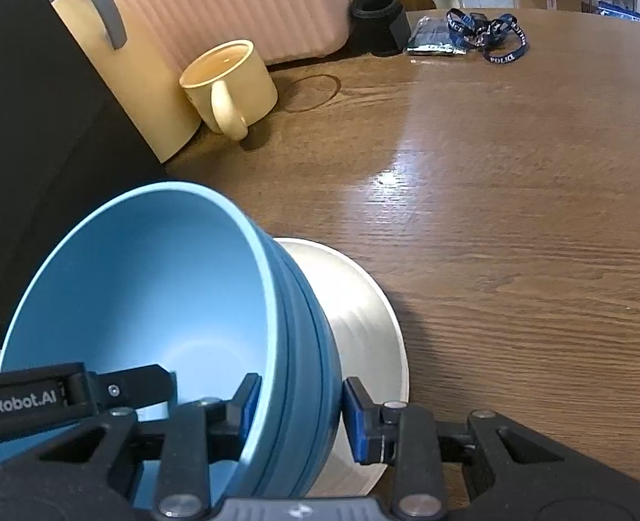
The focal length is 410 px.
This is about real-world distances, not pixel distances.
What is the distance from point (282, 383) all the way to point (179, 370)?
0.342 ft

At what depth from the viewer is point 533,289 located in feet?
0.844

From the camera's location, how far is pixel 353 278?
10.00 inches

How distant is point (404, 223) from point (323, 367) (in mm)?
220

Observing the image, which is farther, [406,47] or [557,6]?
[557,6]

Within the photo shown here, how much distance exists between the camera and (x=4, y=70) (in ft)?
0.790

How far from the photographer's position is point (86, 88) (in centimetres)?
33.8

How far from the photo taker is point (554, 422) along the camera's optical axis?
0.206 m

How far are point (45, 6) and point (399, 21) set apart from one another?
39.6 cm

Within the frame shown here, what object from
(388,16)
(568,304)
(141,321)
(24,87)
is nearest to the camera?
(141,321)

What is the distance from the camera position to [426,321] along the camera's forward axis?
272mm

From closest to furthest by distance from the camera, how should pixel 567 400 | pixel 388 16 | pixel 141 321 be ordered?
1. pixel 141 321
2. pixel 567 400
3. pixel 388 16

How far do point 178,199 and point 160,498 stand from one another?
0.392 ft

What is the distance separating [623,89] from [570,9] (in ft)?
5.385

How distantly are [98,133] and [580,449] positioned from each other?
19.15 inches

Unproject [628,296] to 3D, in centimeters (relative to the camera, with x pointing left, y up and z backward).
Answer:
(-21.8, -2.1, -22.8)

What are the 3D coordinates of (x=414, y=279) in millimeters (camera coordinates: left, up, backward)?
(-69, -13, -293)

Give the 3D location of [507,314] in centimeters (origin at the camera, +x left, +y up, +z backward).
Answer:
(-12.8, -3.5, -25.5)

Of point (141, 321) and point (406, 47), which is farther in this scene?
point (406, 47)

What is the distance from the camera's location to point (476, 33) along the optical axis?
1.405 feet

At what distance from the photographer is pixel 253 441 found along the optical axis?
8.6cm

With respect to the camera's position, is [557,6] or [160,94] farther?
[557,6]

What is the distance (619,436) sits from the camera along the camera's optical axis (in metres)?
0.185
